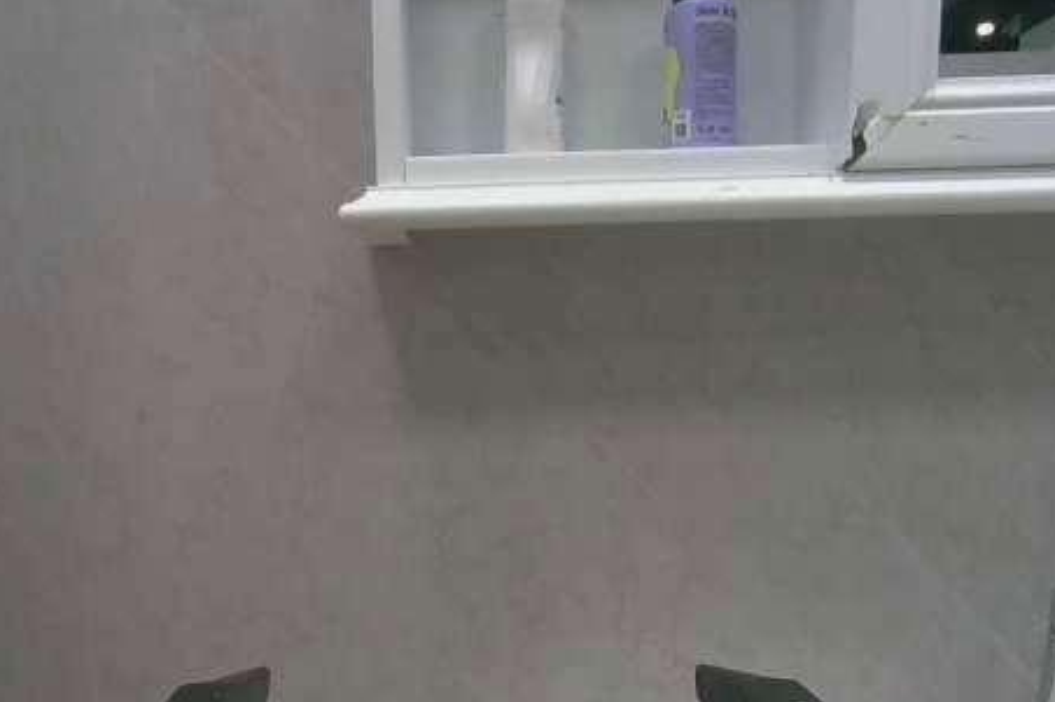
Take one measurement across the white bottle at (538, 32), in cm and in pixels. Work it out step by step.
Actual size ≈ 3.5 cm
Endpoints: (508, 32), (564, 33)
Apparent size = √((564 − 508)² + (33 − 32)²) = 56 px
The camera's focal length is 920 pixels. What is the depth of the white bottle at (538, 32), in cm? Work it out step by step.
Depth = focal length × actual size / apparent size = 920 × 3.5 / 56 = 57.5 cm
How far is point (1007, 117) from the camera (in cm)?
51.8
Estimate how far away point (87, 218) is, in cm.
66.7
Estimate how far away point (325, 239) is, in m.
0.661
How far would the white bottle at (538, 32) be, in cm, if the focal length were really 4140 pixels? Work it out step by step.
Depth = focal length × actual size / apparent size = 4140 × 3.5 / 56 = 258.8 cm
